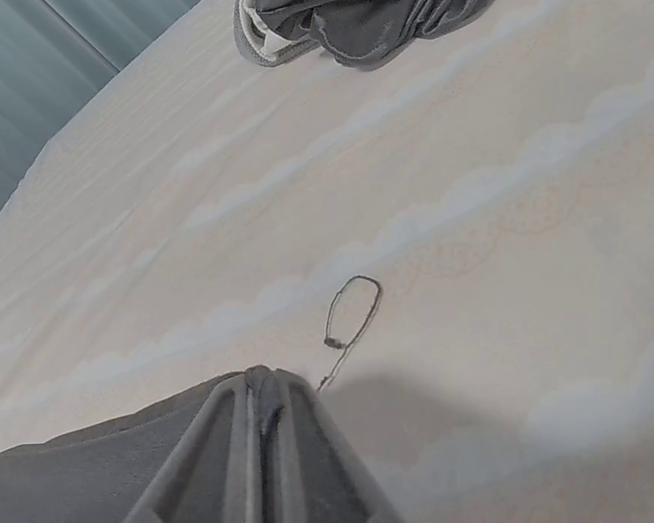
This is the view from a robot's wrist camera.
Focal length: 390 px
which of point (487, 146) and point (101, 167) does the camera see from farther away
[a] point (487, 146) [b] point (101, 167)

b

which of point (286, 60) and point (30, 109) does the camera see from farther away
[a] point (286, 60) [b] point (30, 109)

b

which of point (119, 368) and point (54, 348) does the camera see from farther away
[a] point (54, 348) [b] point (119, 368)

a

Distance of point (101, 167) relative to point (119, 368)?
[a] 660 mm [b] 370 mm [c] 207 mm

b

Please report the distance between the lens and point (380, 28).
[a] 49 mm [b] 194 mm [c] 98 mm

b

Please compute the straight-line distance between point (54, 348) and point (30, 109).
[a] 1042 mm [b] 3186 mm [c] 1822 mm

c

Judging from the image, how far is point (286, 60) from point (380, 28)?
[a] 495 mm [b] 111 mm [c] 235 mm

b

